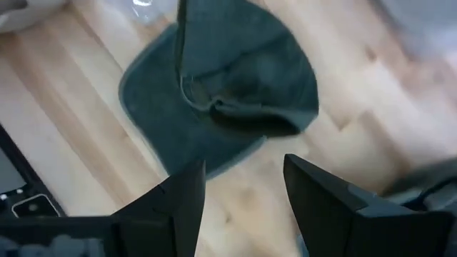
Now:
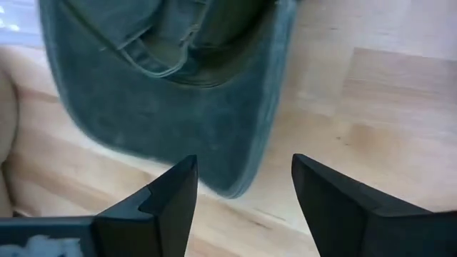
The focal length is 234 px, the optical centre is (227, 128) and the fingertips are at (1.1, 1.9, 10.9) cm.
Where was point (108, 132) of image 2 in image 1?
[131, 99]
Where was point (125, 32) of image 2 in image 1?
[190, 71]
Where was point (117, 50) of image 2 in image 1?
[179, 75]
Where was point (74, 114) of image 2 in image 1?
[125, 80]
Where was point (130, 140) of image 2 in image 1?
[137, 112]
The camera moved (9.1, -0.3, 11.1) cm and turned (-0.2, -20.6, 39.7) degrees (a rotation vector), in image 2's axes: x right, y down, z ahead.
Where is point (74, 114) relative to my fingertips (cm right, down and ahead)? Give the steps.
In image 1: (125, 80)
Lens distortion: small
Corrected for the turn = (125, 80) rotated by (0.2, 20.6, -39.7) degrees = (203, 126)
Parallax in x = 203 − 74 = 129 px
Pixels from centre = 203 − 227 = -24 px
Depth = (focal length × move right − pixels from centre × move ahead) ÷ parallax = (234 × 9.1 − (-24) × 11.1) ÷ 129 = (2129.4 − (-266.4)) ÷ 129 = 2395.8 ÷ 129 = 18.6 cm
Right of the camera = (x − centre x) × depth ÷ focal length = (74 − 227) × 18.6 ÷ 234 = -12.2 cm
Down from the camera = (y − centre y) × depth ÷ focal length = (114 − 128) × 18.6 ÷ 234 = -1.1 cm
From the fingertips = (right, down, depth) − fingertips = (-12.2, -1.1, 18.6) − (1.1, 1.9, 10.9) = (-13.3, -3.0, 7.7) cm
Would the fingertips close on that exact spot? no
